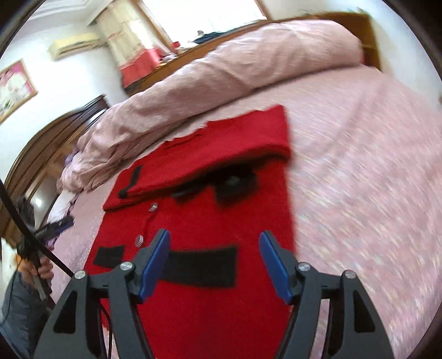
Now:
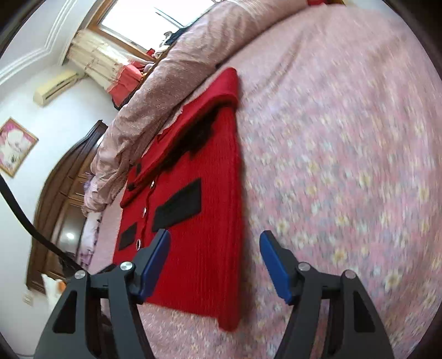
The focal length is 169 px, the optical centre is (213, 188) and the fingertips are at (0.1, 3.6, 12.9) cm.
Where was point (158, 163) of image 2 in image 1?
[167, 187]
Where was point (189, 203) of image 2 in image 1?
[216, 272]
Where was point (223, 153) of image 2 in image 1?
[271, 225]
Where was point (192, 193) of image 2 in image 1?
[222, 260]
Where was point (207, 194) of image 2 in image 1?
[246, 272]
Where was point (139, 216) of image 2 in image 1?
[131, 242]
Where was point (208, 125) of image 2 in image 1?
[252, 172]
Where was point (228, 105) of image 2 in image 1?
[279, 157]
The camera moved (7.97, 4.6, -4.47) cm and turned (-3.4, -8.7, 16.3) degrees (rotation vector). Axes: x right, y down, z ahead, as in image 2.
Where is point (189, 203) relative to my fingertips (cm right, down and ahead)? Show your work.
Same point in image 1: (216, 272)
Lens distortion: small
With the camera's turn undone = (216, 272) rotated by (3.4, 8.7, -16.3) degrees = (263, 254)
Parallax in x = 263 - 189 = 74 px
Pixels from centre = 263 - 213 = 50 px
Depth = (focal length * move right - pixels from centre * move ahead) / parallax = (169 * 7.97 - 50 * (-4.47)) / 74 = (1346.93 - (-223.5)) / 74 = 1570.43 / 74 = 21.2 cm
Right of the camera = (x - centre x) * depth / focal length = (189 - 213) * 21.2 / 169 = -3.0 cm
Down from the camera = (y - centre y) * depth / focal length = (203 - 188) * 21.2 / 169 = 1.9 cm
From the fingertips = (right, down, depth) - fingertips = (-3.0, 1.9, 21.2) - (0.1, 3.6, 12.9) = (-3.1, -1.7, 8.3) cm
Is that point where the fingertips would close? no
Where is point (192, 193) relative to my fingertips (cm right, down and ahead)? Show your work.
Same point in image 1: (222, 260)
Lens distortion: small
With the camera's turn undone = (222, 260) rotated by (3.4, 8.7, -16.3) degrees = (266, 241)
Parallax in x = 266 - 192 = 74 px
Pixels from centre = 266 - 213 = 53 px
Depth = (focal length * move right - pixels from centre * move ahead) / parallax = (169 * 7.97 - 53 * (-4.47)) / 74 = (1346.93 - (-236.91)) / 74 = 1583.84 / 74 = 21.4 cm
Right of the camera = (x - centre x) * depth / focal length = (192 - 213) * 21.4 / 169 = -2.7 cm
Down from the camera = (y - centre y) * depth / focal length = (193 - 188) * 21.4 / 169 = 0.6 cm
From the fingertips = (right, down, depth) - fingertips = (-2.7, 0.6, 21.4) - (0.1, 3.6, 12.9) = (-2.8, -3.0, 8.5) cm
Is that point where the fingertips would close? no
